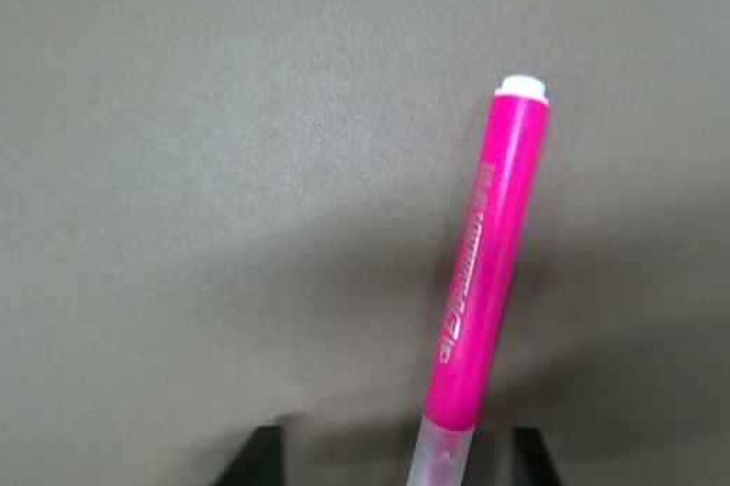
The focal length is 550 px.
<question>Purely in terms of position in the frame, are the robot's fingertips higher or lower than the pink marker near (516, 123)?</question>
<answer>Lower.</answer>
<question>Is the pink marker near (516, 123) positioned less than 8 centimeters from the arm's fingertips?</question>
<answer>No.</answer>
